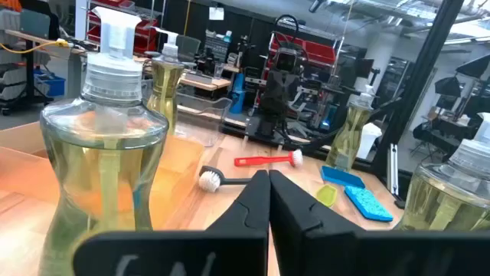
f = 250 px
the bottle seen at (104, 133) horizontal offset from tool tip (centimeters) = 8 left
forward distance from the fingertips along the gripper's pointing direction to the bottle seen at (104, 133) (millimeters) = 20
